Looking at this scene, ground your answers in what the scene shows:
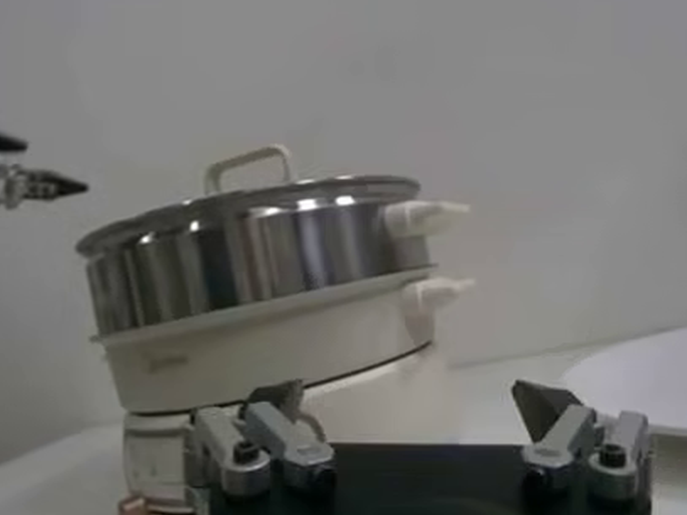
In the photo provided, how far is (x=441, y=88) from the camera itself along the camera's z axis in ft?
2.531

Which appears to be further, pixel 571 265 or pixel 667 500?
pixel 571 265

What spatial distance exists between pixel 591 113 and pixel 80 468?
30.45 inches

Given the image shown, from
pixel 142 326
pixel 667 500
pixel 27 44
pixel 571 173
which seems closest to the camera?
pixel 667 500

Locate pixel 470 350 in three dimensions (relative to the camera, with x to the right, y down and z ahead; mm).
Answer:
(180, 131, 772)

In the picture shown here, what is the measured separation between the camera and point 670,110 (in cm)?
68.2

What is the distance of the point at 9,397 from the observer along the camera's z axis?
1.020m

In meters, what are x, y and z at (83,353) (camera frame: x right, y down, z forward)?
(-0.439, 0.163, 0.968)

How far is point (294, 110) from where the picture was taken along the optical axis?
83.9 cm

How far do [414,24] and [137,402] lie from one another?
625mm

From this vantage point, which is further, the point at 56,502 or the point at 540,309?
the point at 540,309

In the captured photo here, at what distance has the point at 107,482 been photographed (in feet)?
1.887

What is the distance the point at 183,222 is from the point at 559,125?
550 millimetres

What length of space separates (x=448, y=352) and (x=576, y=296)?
193 millimetres

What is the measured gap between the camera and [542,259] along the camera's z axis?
738 mm

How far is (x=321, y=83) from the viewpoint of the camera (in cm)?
82.5

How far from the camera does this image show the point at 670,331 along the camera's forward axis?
65.1 cm

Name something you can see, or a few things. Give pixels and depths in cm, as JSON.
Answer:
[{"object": "steamer", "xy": [260, 267], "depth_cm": 37.4}]
